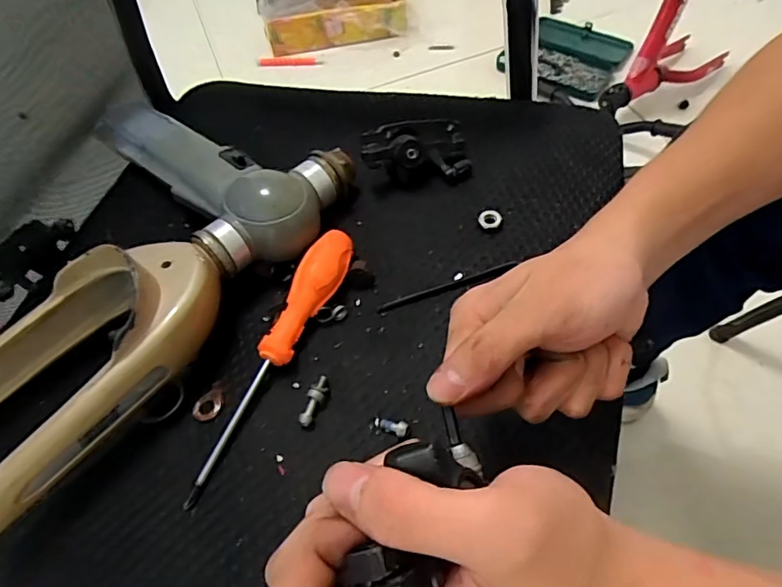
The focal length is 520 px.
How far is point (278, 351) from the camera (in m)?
0.324
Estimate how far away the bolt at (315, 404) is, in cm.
32.7
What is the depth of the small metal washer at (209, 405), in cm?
33.3
